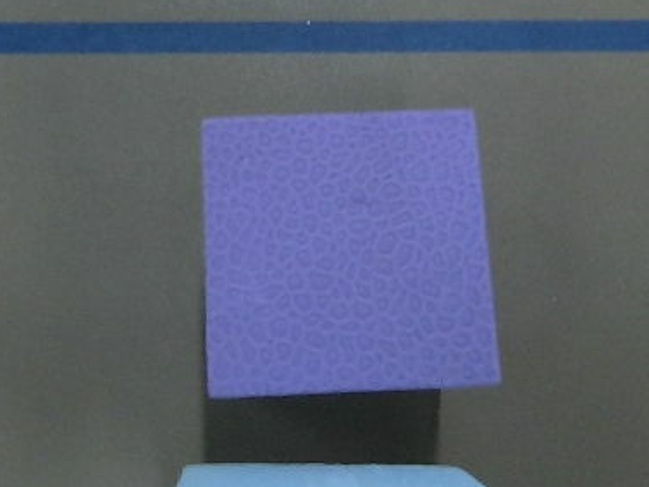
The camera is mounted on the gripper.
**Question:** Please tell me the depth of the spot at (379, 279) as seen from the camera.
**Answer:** 17.0 centimetres

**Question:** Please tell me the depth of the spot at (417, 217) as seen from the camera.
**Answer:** 17.2 centimetres

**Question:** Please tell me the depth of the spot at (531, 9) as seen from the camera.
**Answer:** 24.4 centimetres

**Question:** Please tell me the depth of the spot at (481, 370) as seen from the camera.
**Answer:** 16.9 centimetres

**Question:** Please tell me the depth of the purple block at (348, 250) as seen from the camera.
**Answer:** 17.0 centimetres

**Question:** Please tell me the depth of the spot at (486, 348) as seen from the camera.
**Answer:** 16.9 centimetres

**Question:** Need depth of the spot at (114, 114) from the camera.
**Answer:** 23.1 centimetres

